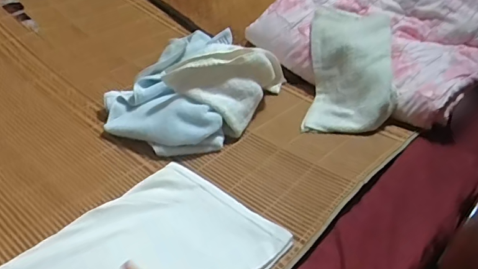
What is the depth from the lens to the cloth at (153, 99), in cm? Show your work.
Opposite edges: (103, 125), (223, 125)
Physical span across the view ~ 21.6 cm
Span in pixels = 223 - 103 = 120 px
Focal length ~ 430 px
Depth = focal length * physical span / span in pixels = 430 * 21.6 / 120 = 77.4 cm
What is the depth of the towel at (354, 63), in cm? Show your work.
Opposite edges: (348, 11), (348, 133)
Physical span across the view ~ 24.0 cm
Span in pixels = 133 - 11 = 122 px
Depth = focal length * physical span / span in pixels = 430 * 24.0 / 122 = 84.6 cm
